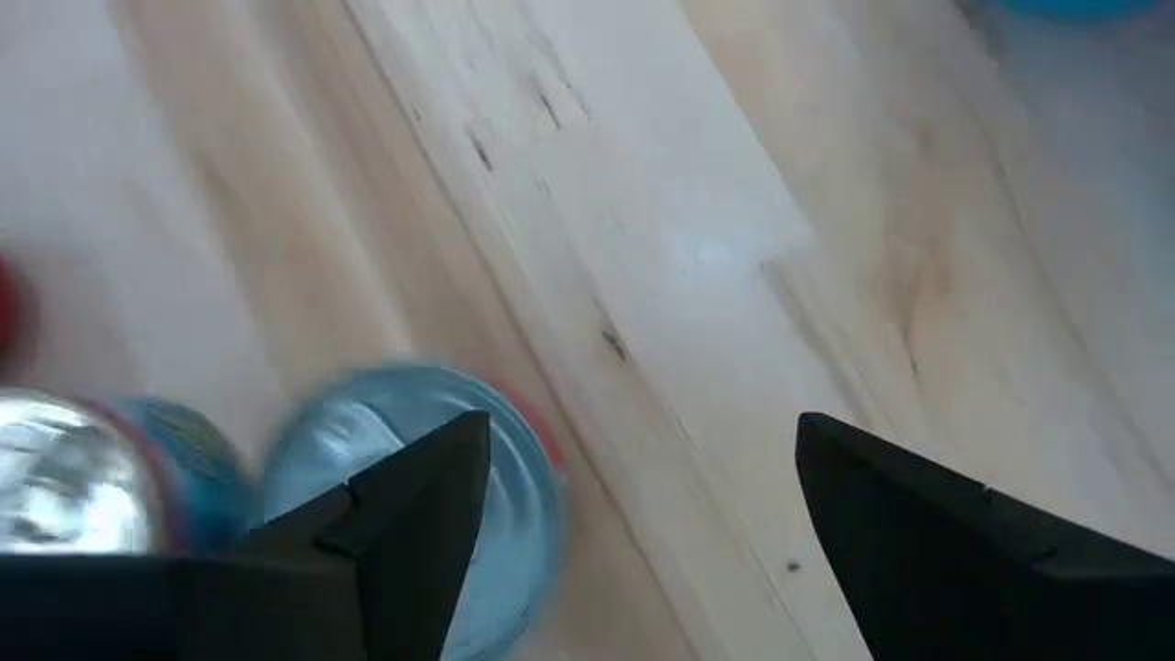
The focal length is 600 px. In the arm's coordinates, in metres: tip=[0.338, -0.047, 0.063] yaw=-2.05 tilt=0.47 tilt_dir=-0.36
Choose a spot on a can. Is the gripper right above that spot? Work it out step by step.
Can: at (123, 483)
Going straight down, the gripper lands at: (639, 419)
Gap right in the picture: about -0.135 m
Gap up in the picture: about -0.016 m
Picture right, in the arm's axes = (cos(yaw), sin(yaw)) = (cos(-2.05), sin(-2.05)) = (-0.461, -0.887)
Picture up, in the arm's axes = (-sin(yaw), cos(yaw)) = (0.887, -0.461)
Move = gap right * picture right + gap up * picture up = -0.135 * (-0.461, -0.887) + (-0.016) * (0.887, -0.461) = (0.048, 0.127) m
Goal = tip + move = (0.338, -0.047) + (0.048, 0.127) = (0.386, 0.080) m
Length of the move = sqrt(0.048^2 + 0.127^2) = 0.136 m
Lined up (within 0.02 m)? 0.136 >= 0.02, so no
